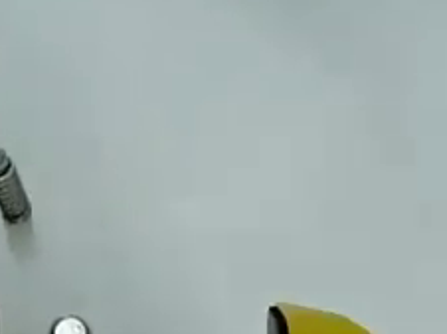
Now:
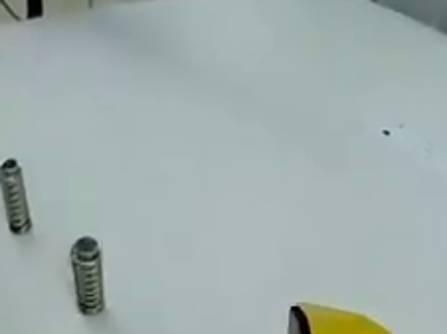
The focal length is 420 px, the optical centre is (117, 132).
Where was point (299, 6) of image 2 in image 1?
out of view
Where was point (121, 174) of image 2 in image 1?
[166, 156]
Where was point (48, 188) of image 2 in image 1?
[67, 161]
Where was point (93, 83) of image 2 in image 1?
out of view
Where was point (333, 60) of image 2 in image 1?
out of view
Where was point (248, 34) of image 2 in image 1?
out of view
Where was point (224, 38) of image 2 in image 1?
out of view
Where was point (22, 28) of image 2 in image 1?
out of view
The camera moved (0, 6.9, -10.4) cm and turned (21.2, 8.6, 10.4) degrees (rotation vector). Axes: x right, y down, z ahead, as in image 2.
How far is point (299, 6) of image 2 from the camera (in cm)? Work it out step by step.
Match in image 1: out of view, so can't triangulate
Depth ≈ 77.6 cm
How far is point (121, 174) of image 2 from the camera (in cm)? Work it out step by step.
Match in image 1: (166, 156)
Lens distortion: small
Without the rotation = (166, 156) rotated by (-21.2, -8.6, -10.4) degrees = (123, 317)
Disparity in y = 317 − 174 = 143 px
Pixels from centre = 317 − 132 = 185 px
Depth = (focal length × move down − pixels from centre × move ahead) / disparity = (420 × 6.9 − 185 × (-10.4)) / 143 = (2898 − (-1924)) / 143 = 4822 / 143 = 33.7 cm
